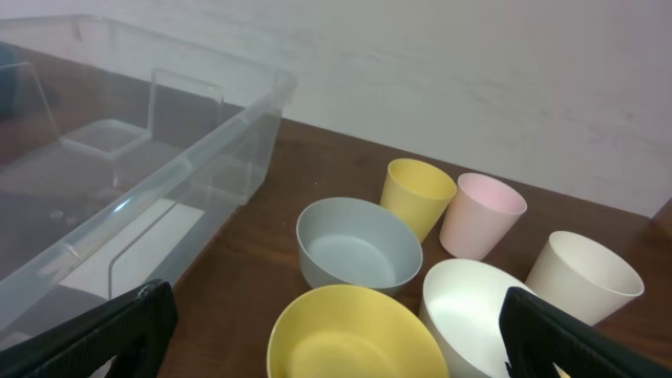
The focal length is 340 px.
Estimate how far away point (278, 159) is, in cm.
49.3
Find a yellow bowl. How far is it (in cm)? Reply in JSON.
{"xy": [347, 334], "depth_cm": 27.1}
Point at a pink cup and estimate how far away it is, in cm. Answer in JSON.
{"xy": [486, 208], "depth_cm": 34.3}
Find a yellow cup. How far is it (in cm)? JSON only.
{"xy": [433, 185], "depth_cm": 39.0}
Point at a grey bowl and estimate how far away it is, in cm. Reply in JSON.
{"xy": [358, 243], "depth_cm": 37.1}
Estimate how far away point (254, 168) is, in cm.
37.3
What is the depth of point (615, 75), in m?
0.51
